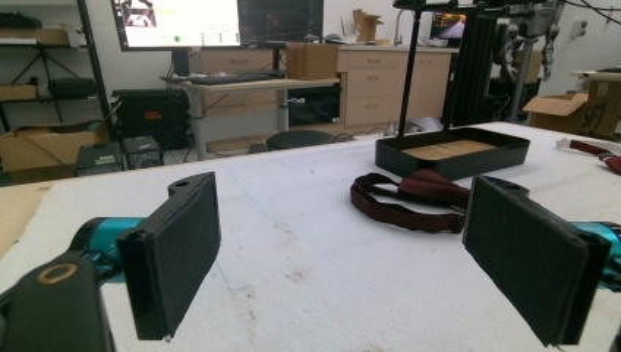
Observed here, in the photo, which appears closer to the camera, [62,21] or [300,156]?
[300,156]

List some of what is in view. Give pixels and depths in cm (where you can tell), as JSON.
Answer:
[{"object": "cardboard box", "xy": [579, 110]}, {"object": "monitor", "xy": [176, 22], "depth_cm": 148.5}]

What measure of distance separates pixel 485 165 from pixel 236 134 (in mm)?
1696

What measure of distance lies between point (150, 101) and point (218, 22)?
45.58 inches

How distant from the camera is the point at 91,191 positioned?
332 mm

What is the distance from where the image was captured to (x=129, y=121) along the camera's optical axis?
245.7 cm

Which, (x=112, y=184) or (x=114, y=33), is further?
(x=114, y=33)

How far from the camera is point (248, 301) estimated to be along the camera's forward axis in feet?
0.611

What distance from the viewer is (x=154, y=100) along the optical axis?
8.063 ft

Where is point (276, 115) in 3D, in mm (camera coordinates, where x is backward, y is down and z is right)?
(-2055, -392, -224)

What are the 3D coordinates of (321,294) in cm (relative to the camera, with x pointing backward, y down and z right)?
(-19.2, 7.1, 0.6)

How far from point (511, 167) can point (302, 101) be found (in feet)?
7.593

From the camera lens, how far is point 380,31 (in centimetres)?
312.8

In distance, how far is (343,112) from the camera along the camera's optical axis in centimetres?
299.8

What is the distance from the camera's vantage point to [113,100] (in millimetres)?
2581

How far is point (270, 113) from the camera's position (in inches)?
79.60

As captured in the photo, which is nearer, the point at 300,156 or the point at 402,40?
the point at 300,156

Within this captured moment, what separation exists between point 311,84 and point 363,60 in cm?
153.1
